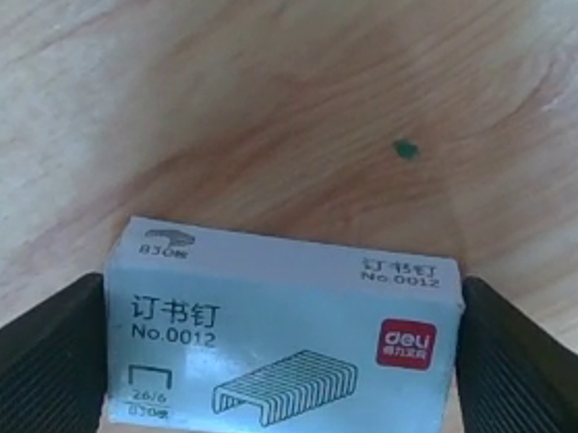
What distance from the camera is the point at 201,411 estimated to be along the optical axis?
144 millimetres

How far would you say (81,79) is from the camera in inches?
5.44

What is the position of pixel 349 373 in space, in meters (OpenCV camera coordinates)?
(0.009, 0.024, 0.139)

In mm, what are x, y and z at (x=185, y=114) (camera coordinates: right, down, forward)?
(-16, -16, 139)

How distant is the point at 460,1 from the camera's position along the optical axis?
0.127 meters

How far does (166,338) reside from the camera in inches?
5.46

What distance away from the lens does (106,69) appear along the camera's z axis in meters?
0.137

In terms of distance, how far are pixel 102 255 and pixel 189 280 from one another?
0.025m

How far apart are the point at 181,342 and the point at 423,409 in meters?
0.039

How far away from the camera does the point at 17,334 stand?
114mm

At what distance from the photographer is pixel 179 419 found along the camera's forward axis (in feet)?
0.473

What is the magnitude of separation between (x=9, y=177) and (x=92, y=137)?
0.054 ft

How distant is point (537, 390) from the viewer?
9.4 cm

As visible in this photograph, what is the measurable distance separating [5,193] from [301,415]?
6.1cm

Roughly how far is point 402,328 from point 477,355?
16 millimetres

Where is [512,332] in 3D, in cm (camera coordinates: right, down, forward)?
(2.9, 1.5, 11.5)

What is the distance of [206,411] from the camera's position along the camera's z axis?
143 millimetres
